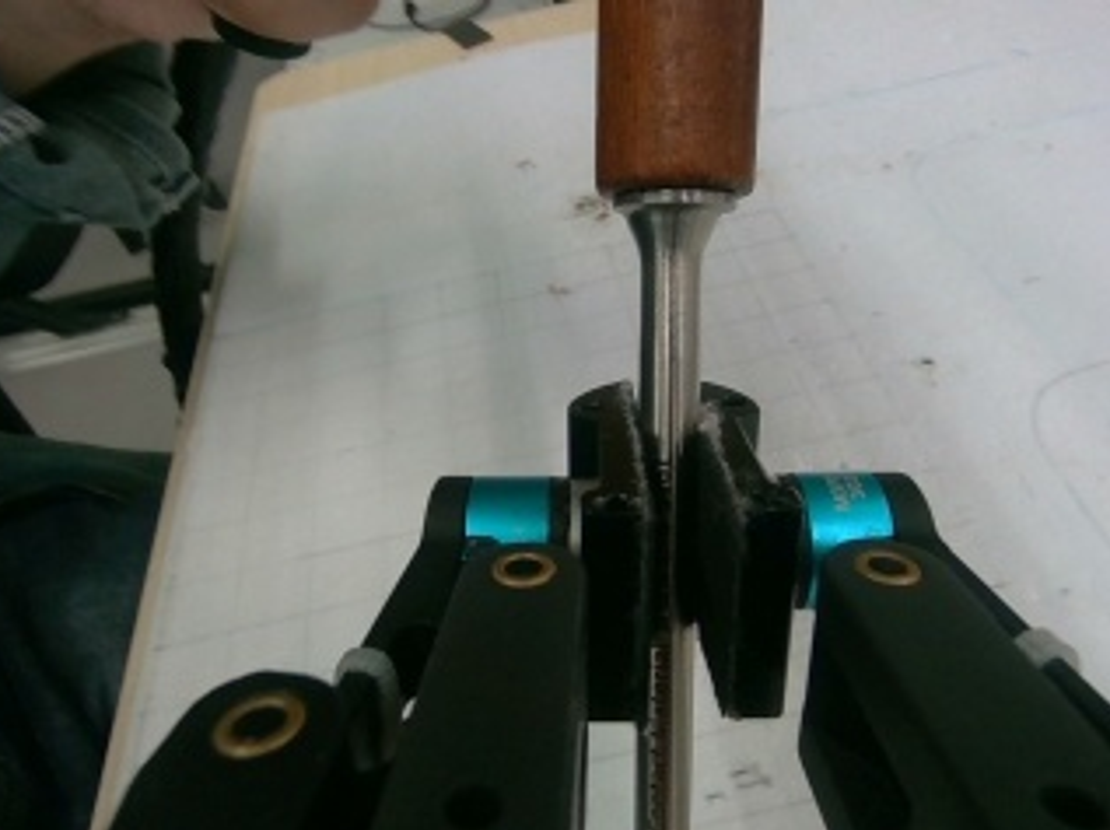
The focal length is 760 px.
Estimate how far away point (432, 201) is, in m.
0.359
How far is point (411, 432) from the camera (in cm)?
26.6
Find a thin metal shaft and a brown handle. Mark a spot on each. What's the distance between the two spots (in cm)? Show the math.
Thin metal shaft: at (674, 215), depth ~ 9.6 cm
Brown handle: at (677, 43), depth ~ 9.2 cm
Offset across the image ~ 2.0 cm
Depth offset = 9.6 - 9.2 = 0.4 cm
Total distance = sqrt(offset across the image**2 + depth offset**2) = sqrt(2.0**2 + 0.4**2) = 2.0 cm
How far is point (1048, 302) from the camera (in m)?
0.260
